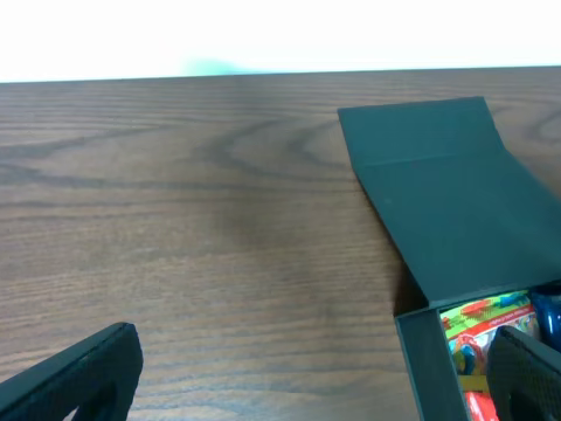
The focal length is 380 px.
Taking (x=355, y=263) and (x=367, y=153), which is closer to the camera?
(x=355, y=263)

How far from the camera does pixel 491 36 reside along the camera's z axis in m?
0.465

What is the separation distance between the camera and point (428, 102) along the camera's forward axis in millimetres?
460

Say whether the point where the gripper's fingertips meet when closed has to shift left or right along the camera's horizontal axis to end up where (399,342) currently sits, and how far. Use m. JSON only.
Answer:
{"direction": "right", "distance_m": 0.107}

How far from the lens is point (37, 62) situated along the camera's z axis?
17.06 inches

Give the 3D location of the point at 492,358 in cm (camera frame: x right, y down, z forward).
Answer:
(5.3, 3.7, 9.0)

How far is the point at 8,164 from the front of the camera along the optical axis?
0.385 m

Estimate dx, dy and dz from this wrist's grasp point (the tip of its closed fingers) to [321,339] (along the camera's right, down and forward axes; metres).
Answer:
(0.032, 0.087, 0.257)

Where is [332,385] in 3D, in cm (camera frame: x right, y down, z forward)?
(4.7, 15.8, 33.9)

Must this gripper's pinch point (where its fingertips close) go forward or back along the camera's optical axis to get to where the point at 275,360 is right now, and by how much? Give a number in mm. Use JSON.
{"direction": "forward", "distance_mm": 247}

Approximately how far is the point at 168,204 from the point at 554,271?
1.181ft

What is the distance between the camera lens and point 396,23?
0.433 metres

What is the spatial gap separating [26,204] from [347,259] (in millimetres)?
310

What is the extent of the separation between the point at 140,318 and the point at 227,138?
19.9cm

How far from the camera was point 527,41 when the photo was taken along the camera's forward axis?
476mm

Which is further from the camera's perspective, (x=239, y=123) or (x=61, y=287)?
(x=239, y=123)

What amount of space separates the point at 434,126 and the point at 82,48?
406mm

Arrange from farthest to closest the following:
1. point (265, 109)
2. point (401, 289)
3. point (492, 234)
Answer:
1. point (265, 109)
2. point (401, 289)
3. point (492, 234)

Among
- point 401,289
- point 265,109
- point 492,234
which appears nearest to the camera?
point 492,234

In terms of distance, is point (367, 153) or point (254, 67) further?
point (254, 67)

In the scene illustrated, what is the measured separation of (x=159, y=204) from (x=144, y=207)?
14 mm

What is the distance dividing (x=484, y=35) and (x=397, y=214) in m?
0.288

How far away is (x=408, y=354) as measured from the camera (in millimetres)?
348

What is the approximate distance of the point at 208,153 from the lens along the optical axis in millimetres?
409

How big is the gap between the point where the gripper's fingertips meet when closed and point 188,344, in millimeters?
274

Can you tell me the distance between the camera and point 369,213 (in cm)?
40.1

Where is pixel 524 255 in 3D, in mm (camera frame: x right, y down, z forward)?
(219, 40, 322)
